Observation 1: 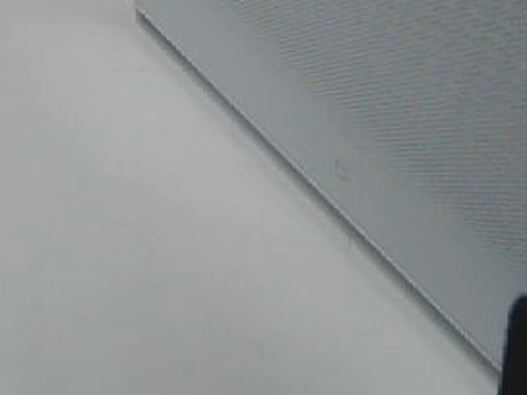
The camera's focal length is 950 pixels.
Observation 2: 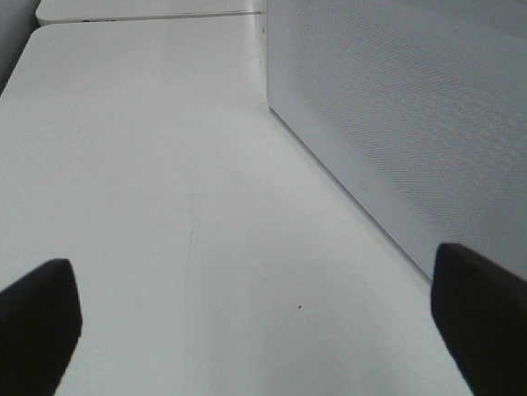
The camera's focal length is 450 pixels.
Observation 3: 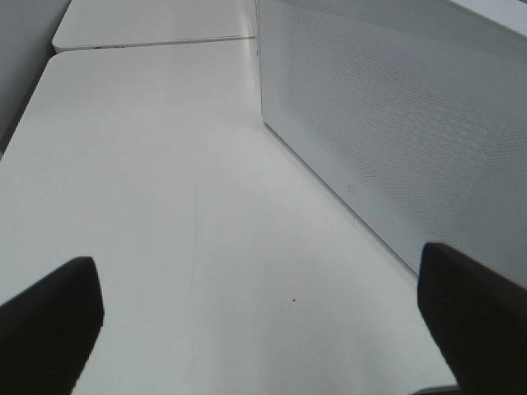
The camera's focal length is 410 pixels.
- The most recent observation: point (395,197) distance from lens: 363mm.
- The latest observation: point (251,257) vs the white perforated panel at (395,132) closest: The white perforated panel at (395,132).
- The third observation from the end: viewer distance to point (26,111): 486mm.
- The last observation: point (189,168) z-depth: 497mm.
